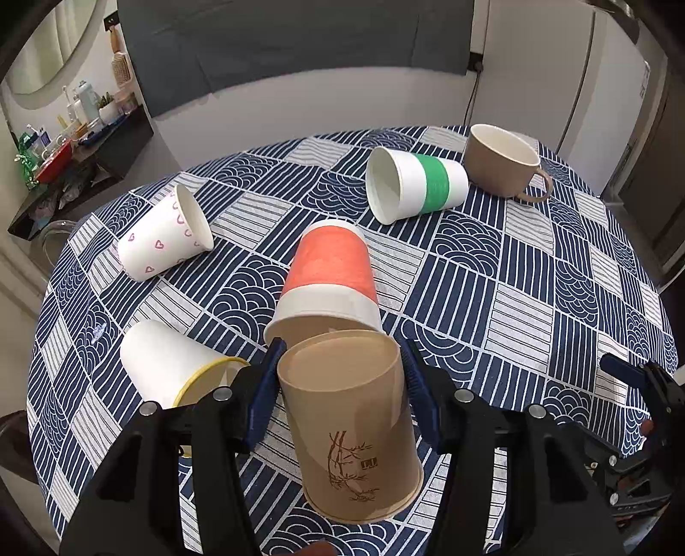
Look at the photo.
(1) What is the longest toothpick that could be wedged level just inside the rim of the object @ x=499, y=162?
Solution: About 9 cm.
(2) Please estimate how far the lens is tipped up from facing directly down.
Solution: About 33°.
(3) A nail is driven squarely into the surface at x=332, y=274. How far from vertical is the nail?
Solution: About 18°.
